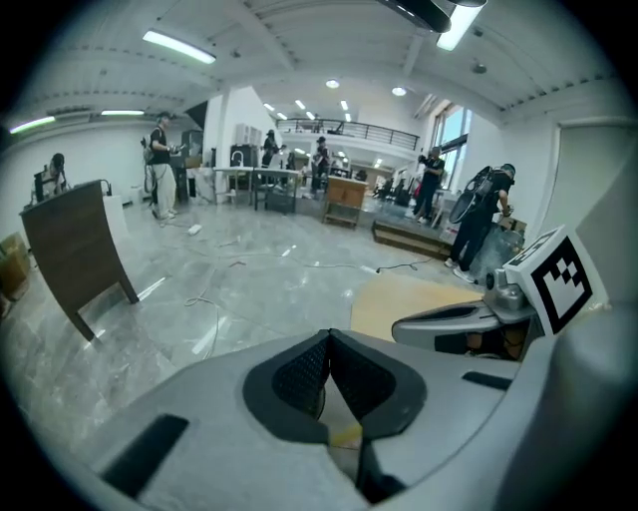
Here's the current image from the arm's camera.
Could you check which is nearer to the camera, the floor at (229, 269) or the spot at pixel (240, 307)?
the spot at pixel (240, 307)
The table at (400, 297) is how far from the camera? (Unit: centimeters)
Close to 38.8cm.
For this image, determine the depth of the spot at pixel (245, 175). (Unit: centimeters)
It's 273.1cm away.
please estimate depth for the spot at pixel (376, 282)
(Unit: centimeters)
It's 43.7cm away.
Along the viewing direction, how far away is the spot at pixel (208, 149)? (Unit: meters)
About 2.646m.
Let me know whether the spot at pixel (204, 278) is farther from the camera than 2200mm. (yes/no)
No
